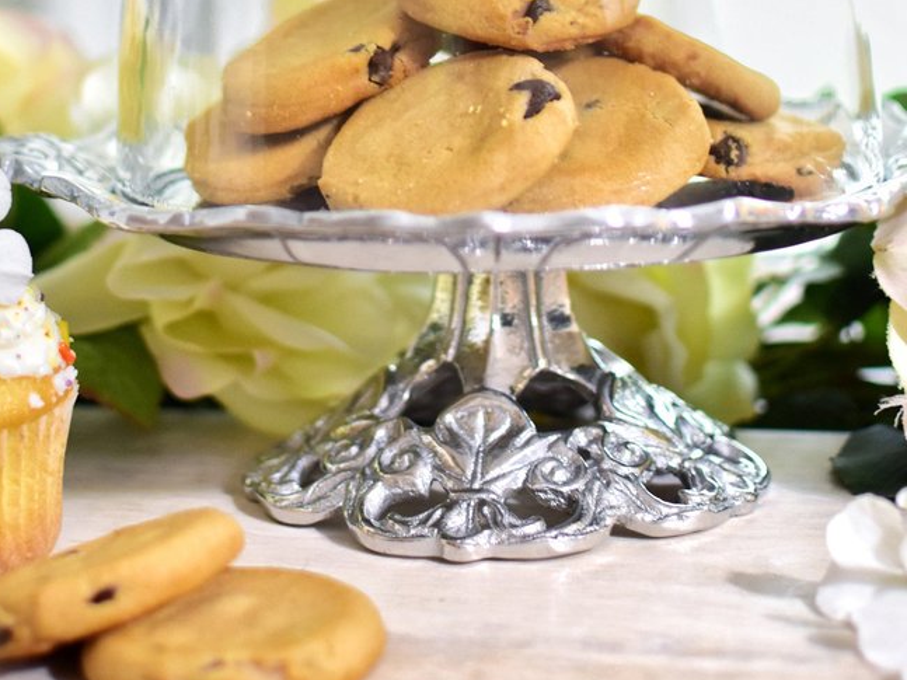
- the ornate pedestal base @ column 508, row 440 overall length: 4.6 inches
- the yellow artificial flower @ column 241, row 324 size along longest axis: 3.7 inches
